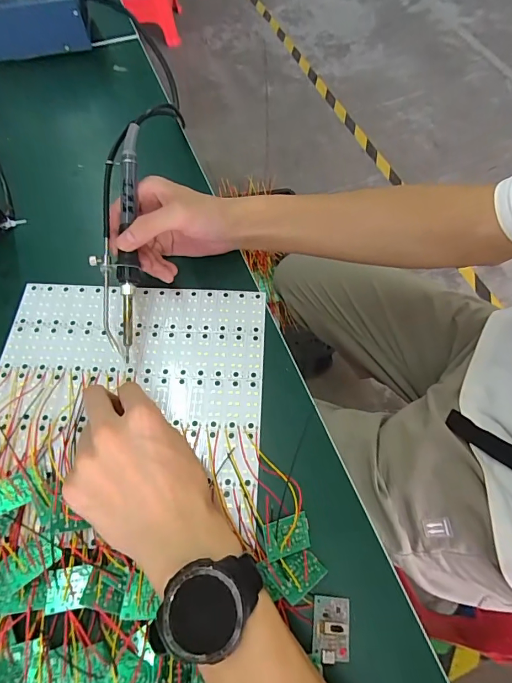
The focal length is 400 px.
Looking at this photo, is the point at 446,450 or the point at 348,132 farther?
the point at 348,132

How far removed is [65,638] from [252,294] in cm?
30.0

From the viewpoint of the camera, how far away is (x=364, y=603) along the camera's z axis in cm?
29.5

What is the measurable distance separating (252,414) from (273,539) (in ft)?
0.323

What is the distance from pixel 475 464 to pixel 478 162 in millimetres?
1570

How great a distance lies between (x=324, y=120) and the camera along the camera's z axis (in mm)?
1690

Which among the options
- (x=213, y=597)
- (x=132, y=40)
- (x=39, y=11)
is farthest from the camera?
(x=132, y=40)

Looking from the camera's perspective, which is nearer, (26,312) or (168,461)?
(168,461)

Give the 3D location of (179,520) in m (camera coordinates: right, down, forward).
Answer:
(-0.047, 0.111, 0.257)

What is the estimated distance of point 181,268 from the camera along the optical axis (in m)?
0.420

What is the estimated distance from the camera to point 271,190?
4.307 ft

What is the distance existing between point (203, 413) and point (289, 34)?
2.335m

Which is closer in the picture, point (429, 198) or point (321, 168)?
point (429, 198)

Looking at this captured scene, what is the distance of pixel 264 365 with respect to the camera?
37.2 cm

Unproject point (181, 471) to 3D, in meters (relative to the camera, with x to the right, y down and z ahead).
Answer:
(-0.049, 0.086, 0.274)

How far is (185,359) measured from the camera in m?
0.373

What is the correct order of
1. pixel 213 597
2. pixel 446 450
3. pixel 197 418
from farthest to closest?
pixel 446 450, pixel 197 418, pixel 213 597

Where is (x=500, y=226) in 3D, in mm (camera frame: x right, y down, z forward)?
(229, -108, 368)

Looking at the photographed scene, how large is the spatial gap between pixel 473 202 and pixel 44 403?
0.434 meters

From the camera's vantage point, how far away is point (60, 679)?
26.7cm

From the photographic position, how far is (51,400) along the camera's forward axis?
0.358 m

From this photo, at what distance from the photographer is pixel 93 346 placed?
0.381 meters

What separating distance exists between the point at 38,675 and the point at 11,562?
7.0 cm
